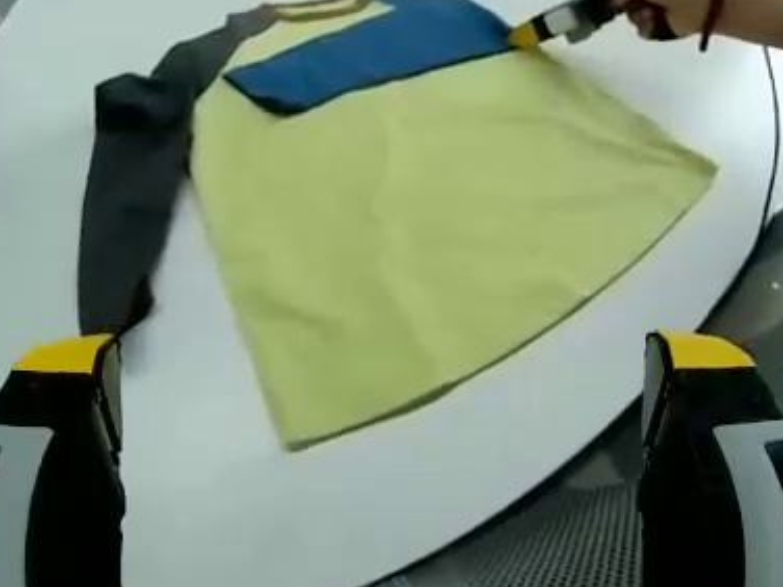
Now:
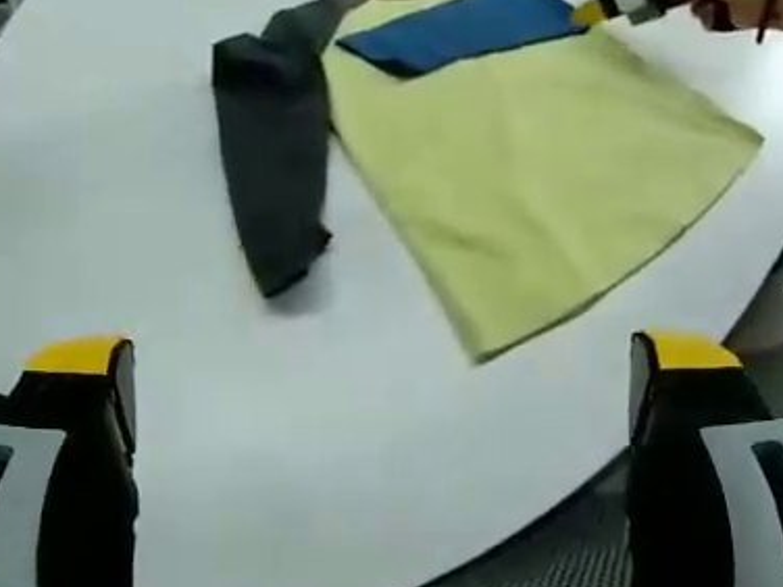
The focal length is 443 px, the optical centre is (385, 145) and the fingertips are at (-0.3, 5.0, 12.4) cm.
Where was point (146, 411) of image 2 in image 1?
[128, 414]
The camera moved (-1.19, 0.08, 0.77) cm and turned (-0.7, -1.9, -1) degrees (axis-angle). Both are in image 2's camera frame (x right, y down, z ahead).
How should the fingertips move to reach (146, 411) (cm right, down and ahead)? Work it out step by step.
Same point in image 1: (128, 414)
Lens distortion: too large to triangulate
Estimated depth: about 15.2 cm
Right of the camera: about -10.8 cm
Down from the camera: about 12.0 cm
From the fingertips = (right, down, depth) - fingertips = (-10.8, 12.0, 15.2) - (-0.3, 5.0, 12.4) = (-10.5, 7.0, 2.8) cm
If I closed now, would that point be between the fingertips? no
